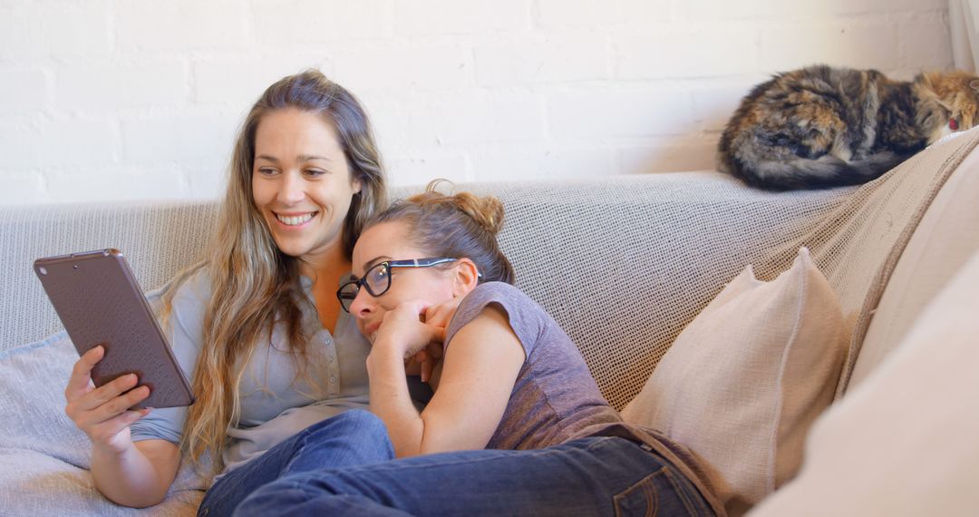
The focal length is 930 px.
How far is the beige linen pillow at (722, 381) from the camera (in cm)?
118.3
